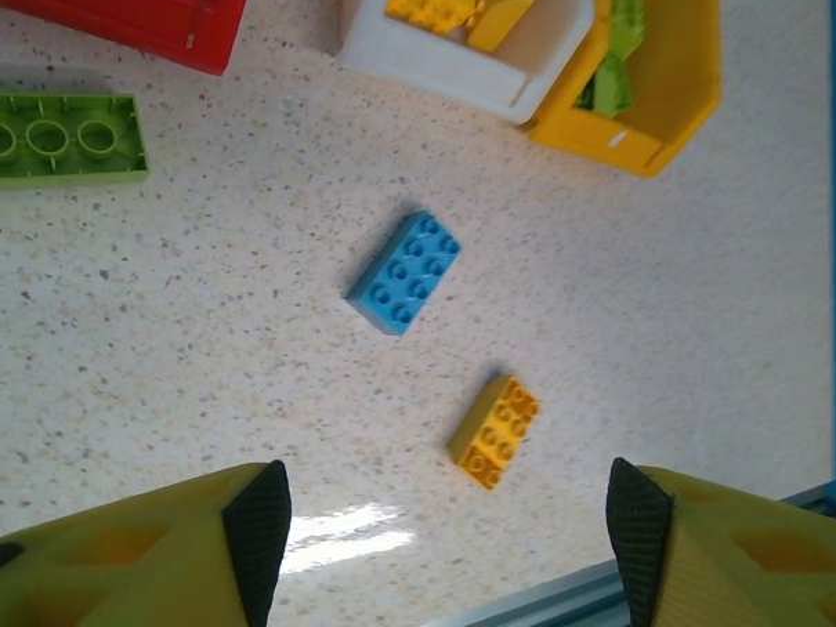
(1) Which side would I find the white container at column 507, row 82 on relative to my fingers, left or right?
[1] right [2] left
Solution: 1
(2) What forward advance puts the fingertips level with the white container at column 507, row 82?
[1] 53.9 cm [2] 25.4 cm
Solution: 2
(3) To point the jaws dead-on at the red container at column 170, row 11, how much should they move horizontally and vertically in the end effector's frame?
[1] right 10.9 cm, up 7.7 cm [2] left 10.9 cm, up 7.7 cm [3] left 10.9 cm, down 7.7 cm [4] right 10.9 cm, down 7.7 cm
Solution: 2
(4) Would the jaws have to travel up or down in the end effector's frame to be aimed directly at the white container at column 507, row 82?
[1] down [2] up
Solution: 2
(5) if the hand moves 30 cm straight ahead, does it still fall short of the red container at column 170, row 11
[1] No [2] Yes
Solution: 1
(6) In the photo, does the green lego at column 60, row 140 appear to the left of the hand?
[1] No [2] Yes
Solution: 2
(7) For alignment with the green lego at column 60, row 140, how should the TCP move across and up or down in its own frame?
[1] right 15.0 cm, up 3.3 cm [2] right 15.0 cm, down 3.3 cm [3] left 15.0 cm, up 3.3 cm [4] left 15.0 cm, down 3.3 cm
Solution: 3
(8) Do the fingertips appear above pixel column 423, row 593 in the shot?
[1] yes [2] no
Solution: 1
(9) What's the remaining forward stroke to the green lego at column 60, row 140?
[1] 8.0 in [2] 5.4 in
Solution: 2
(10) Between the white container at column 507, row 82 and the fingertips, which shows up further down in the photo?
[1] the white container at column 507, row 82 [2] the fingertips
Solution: 2
